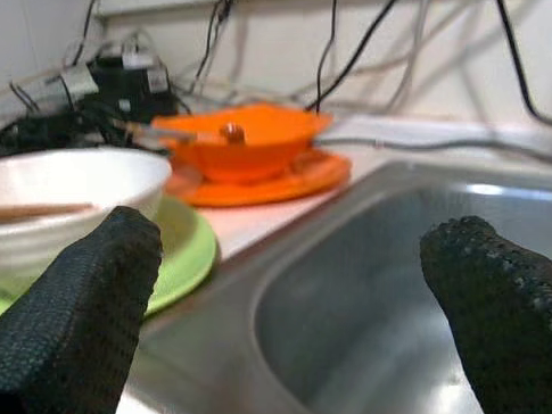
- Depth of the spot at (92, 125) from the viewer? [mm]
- Around 646 mm.
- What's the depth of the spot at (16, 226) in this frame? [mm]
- I'd estimate 208 mm.
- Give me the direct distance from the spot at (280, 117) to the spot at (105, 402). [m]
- Close to 0.49 m.
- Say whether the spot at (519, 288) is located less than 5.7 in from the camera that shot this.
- Yep
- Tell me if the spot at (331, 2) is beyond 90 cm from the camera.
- Nope
